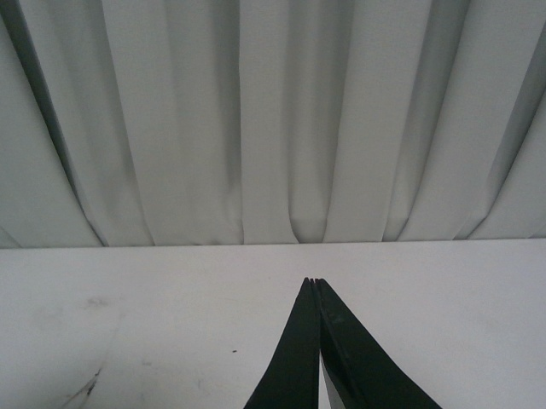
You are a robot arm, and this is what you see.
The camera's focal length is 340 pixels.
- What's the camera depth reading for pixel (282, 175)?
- 46.5 cm
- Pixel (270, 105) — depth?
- 40.2 cm
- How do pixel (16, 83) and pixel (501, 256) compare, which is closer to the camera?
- Pixel (16, 83)
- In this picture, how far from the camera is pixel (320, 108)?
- 42.6 cm
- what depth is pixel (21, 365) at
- 37.7 cm
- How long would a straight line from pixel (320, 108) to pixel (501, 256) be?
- 38.1 cm
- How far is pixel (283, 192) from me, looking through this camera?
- 48.5 cm
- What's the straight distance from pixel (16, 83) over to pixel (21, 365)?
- 32.3 cm
